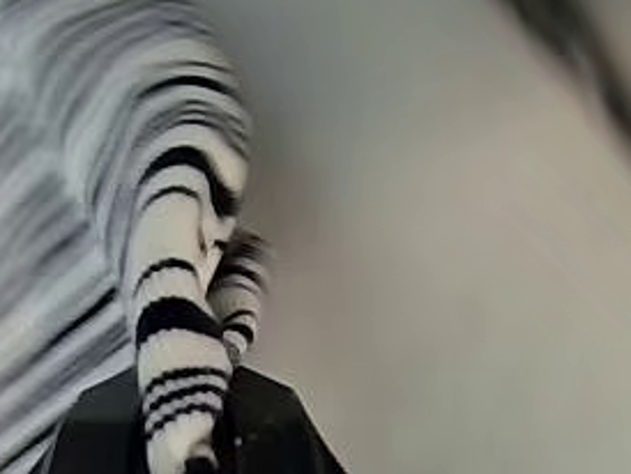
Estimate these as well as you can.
The surface at (295, 447) and the point at (160, 256): distance (inches)? Leave out the unit. -> 1.3
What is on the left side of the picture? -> It is a piece of striped fabric in white, black and grey.
farther from camera: the surface at (247, 371) or the surface at (226, 187)? -> surface at (226, 187)
Find the distance between the surface at (171, 406) and the camera. Report lengths in inches. Leave out the unit. -> 2.7
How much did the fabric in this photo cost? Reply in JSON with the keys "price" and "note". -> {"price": null, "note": "The photo doesn't show what the fabric cost, so I can't tell."}
Verify: the surface at (192, 470) has smaller depth from the camera than the point at (160, 256). -> Yes
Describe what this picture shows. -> A close-up shows folded white, black and grey striped fabric bunched up above a dark gripper, against a plain, blurry greyish background.
